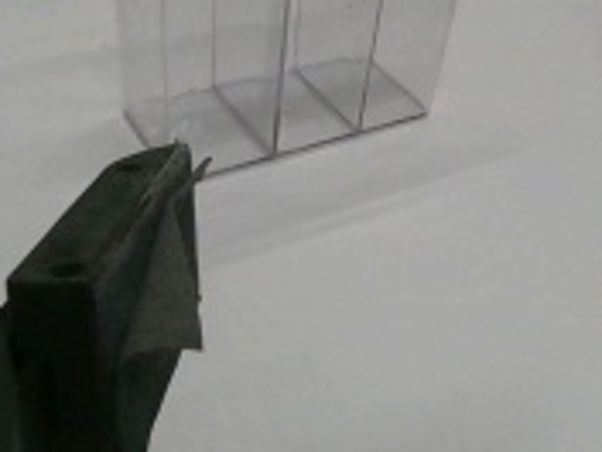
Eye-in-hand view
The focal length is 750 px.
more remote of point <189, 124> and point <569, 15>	Point <569, 15>
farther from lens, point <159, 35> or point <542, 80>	Point <542, 80>
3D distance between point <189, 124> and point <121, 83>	0.05 meters
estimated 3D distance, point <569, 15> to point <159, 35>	0.29 meters
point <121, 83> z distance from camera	0.30 meters
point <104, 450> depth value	0.08 meters
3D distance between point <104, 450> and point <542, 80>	0.34 meters
